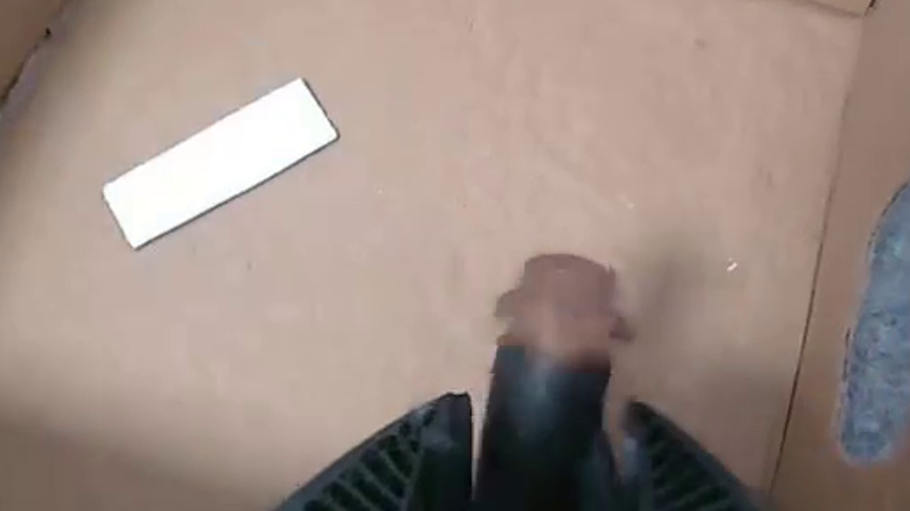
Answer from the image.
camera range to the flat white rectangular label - 181 mm
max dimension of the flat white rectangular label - 52 mm
